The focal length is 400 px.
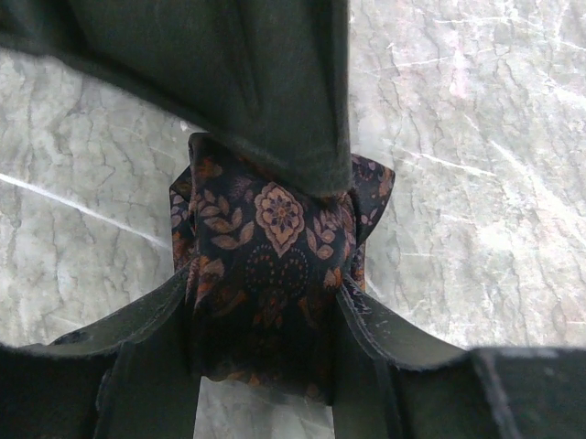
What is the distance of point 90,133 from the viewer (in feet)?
0.541

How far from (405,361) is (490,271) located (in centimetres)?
12.4

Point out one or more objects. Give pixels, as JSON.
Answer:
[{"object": "rolled tie", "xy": [274, 247]}]

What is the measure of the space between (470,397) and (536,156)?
0.163 meters

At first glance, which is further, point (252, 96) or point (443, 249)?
point (443, 249)

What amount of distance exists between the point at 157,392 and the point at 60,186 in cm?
11.6

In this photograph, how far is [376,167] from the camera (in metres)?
0.156

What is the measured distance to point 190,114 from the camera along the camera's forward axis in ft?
0.310

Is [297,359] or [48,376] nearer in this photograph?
[48,376]

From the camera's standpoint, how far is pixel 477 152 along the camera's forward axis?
17.1cm

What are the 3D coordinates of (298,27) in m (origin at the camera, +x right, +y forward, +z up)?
(0.001, 0.088, 0.043)

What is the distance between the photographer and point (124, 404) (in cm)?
6.5

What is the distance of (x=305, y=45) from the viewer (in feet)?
0.297

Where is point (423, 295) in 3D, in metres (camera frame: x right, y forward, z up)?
(0.052, 0.159, -0.031)

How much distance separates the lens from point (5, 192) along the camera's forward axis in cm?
15.9

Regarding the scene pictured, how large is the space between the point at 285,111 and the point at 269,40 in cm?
1.7

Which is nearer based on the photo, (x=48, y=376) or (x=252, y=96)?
(x=48, y=376)

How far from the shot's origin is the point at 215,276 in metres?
0.108
